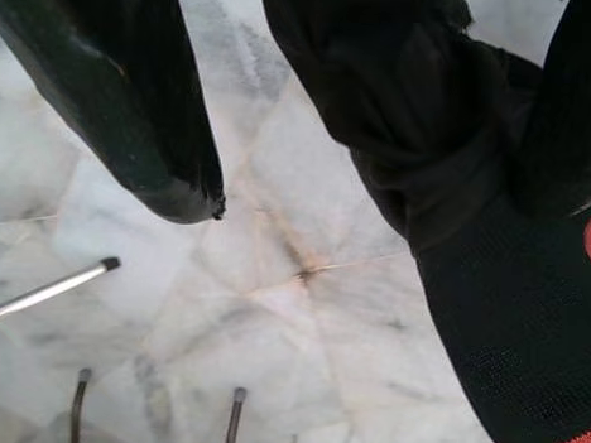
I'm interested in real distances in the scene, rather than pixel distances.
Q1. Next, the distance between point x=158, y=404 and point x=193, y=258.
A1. Somewhere around 41.4cm.

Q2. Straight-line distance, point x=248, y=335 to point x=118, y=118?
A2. 103.4cm

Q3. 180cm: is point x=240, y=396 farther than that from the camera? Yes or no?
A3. No

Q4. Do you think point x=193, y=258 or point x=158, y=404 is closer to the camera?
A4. Point x=193, y=258 is nearer the lens.

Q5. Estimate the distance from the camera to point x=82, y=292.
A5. I'd say 109.5cm.

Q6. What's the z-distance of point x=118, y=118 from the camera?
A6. That's 6.3cm.

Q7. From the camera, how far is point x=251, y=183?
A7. Depth: 94.2cm.

